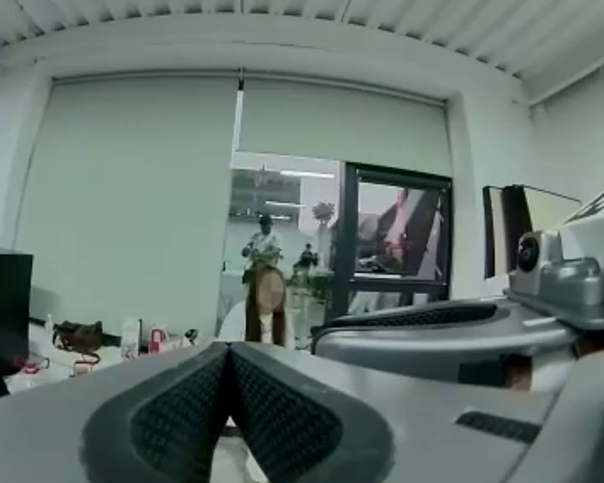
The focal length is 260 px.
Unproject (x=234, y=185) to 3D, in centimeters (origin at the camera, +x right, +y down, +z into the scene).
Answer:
(-48.0, -41.3, 180.4)

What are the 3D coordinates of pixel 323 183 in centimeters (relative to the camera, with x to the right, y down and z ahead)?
(17.1, -43.8, 197.5)

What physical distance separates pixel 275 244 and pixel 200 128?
1.052 metres

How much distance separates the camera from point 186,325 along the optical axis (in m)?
1.654

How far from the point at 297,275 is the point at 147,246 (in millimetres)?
1112

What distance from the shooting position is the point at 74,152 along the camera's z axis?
1.459 m

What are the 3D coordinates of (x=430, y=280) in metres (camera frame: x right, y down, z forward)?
(1.099, 0.336, 2.212)

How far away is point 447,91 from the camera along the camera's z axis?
2056mm

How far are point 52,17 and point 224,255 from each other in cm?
251.8

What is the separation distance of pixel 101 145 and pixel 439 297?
10.084 feet

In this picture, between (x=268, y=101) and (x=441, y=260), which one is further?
(x=441, y=260)

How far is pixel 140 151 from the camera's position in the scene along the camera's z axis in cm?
160.5

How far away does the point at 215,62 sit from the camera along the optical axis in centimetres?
168.4

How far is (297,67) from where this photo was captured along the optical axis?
1828 millimetres

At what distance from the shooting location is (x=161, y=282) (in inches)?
63.73

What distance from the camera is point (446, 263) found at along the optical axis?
7.223ft

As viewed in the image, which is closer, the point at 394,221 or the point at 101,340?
the point at 101,340

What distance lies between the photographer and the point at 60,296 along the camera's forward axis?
1.406 m

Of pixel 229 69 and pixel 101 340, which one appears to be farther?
pixel 229 69

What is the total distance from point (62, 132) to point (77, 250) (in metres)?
1.062

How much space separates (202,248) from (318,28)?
1.876 m
